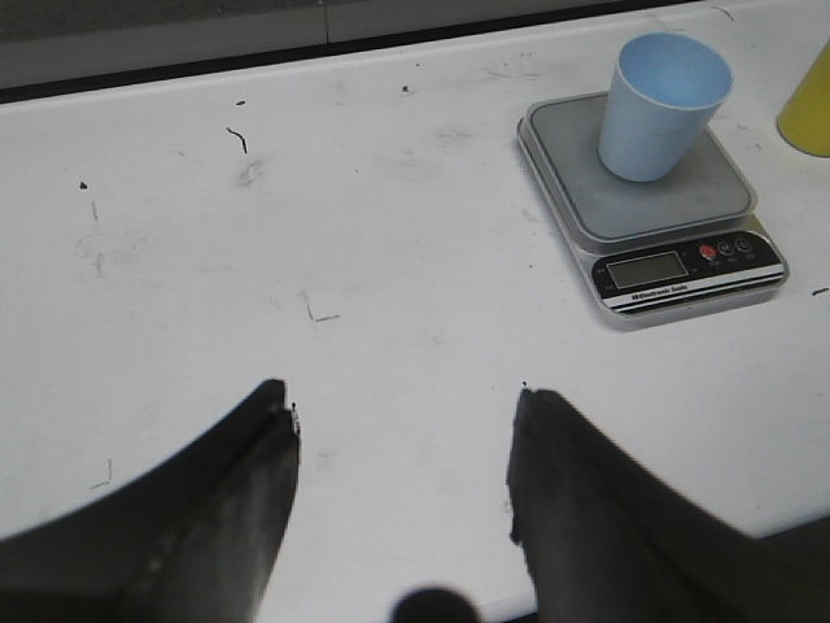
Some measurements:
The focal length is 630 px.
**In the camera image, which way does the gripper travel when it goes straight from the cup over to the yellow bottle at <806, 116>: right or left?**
right

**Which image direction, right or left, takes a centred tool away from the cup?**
left

